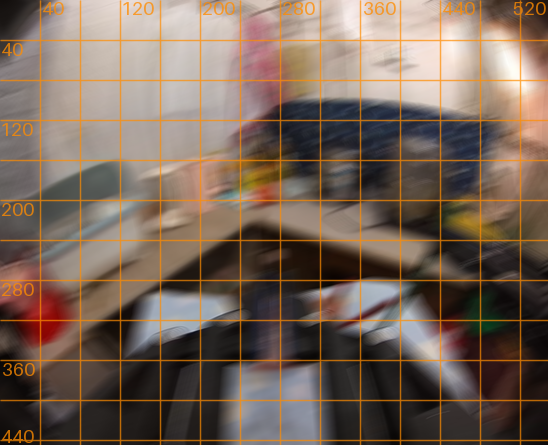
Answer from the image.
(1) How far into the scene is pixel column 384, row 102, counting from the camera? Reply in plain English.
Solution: The estimated depth of pixel column 384, row 102 from the camera is 34.2 in.
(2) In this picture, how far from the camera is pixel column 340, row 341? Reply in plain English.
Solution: The range from the camera to pixel column 340, row 341 is 2.5 in.
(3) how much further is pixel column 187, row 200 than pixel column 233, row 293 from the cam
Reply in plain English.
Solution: The depth of pixel column 187, row 200 exceeds that of pixel column 233, row 293 by 21.6 in.
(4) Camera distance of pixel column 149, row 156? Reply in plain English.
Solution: Pixel column 149, row 156 lies at roughly 29.4 in from the camera.
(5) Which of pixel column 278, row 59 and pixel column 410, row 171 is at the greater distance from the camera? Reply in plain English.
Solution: Between pixel column 410, row 171 and pixel column 278, row 59, the one that lies farther from the camera is pixel column 278, row 59.
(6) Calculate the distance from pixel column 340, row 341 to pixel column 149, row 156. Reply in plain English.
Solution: Taking depth into account, pixel column 340, row 341 and pixel column 149, row 156 are 36.7 in apart.
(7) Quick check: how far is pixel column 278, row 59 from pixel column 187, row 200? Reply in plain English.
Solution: The estimated distance from pixel column 187, row 200 to pixel column 278, row 59 is 45.0 in.
